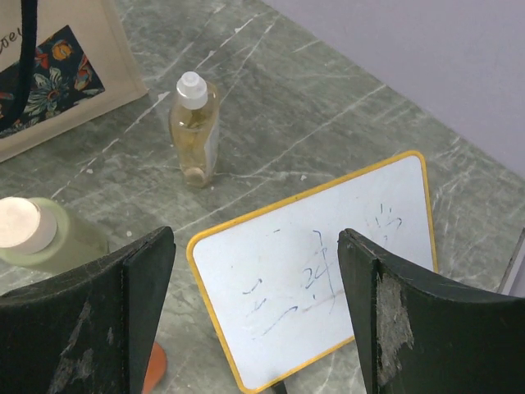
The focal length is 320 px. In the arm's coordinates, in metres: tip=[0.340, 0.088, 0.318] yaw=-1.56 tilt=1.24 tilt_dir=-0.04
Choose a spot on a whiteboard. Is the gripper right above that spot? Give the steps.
Whiteboard: pixel (265, 267)
Going straight down, the gripper lands at: (241, 276)
Error right in the picture ~ 0.025 m
Error up in the picture ~ 0.011 m
Picture right, in the arm's axes = (cos(yaw), sin(yaw)) = (cos(-1.56), sin(-1.56)) = (0.011, -1.000)
Picture up, in the arm's axes = (-sin(yaw), cos(yaw)) = (1.000, 0.011)
Move = error right * picture right + error up * picture up = 0.025 * (0.011, -1.000) + 0.011 * (1.000, 0.011) = (0.011, -0.025) m
New position = tip + move = (0.340, 0.088) + (0.011, -0.025) = (0.351, 0.063) m
Length of the move = sqrt(0.011**2 + (-0.025)**2) = 0.027 m
Lined up (within 0.02 m)? 0.027 >= 0.02, so no
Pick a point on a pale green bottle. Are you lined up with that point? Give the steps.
Pale green bottle: pixel (44, 238)
Going straight down, the gripper lands at: (241, 276)
Error right in the picture ~ -0.186 m
Error up in the picture ~ 0.028 m
Picture right, in the arm's axes = (cos(yaw), sin(yaw)) = (cos(-1.56), sin(-1.56)) = (0.011, -1.000)
Picture up, in the arm's axes = (-sin(yaw), cos(yaw)) = (1.000, 0.011)
Move = error right * picture right + error up * picture up = -0.186 * (0.011, -1.000) + 0.028 * (1.000, 0.011) = (0.026, 0.186) m
New position = tip + move = (0.340, 0.088) + (0.026, 0.186) = (0.366, 0.274) m
Length of the move = sqrt(0.026**2 + 0.186**2) = 0.188 m
Lined up (within 0.02 m)? 0.188 >= 0.02, so no
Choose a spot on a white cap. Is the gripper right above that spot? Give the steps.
White cap: pixel (28, 225)
Going straight down, the gripper lands at: (241, 276)
Error right in the picture ~ -0.193 m
Error up in the picture ~ 0.036 m
Picture right, in the arm's axes = (cos(yaw), sin(yaw)) = (cos(-1.56), sin(-1.56)) = (0.011, -1.000)
Picture up, in the arm's axes = (-sin(yaw), cos(yaw)) = (1.000, 0.011)
Move = error right * picture right + error up * picture up = -0.193 * (0.011, -1.000) + 0.036 * (1.000, 0.011) = (0.034, 0.193) m
New position = tip + move = (0.340, 0.088) + (0.034, 0.193) = (0.374, 0.281) m
Length of the move = sqrt(0.034**2 + 0.193**2) = 0.196 m
Lined up (within 0.02 m)? 0.196 >= 0.02, so no
